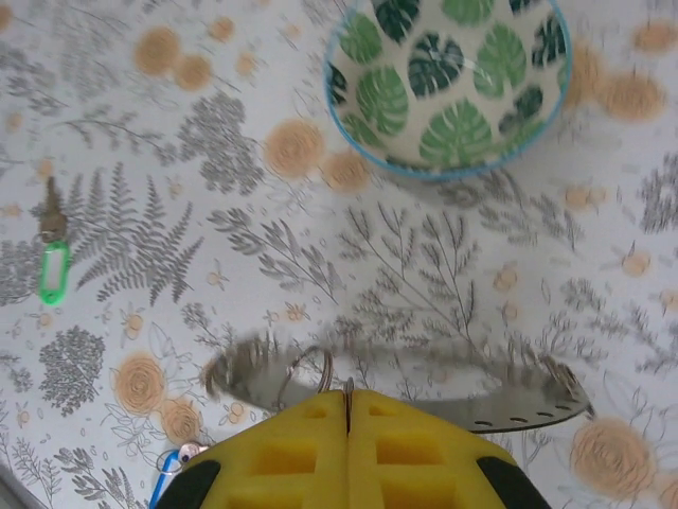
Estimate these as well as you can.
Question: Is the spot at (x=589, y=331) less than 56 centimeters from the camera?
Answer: Yes

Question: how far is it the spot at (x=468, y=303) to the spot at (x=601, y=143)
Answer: 12.2 centimeters

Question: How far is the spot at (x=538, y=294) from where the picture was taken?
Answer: 23.6 centimeters

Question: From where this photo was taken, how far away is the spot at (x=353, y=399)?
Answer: 8.5 centimeters

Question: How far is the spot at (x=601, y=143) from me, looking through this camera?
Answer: 24.0 centimeters

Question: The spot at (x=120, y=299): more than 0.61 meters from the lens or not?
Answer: No

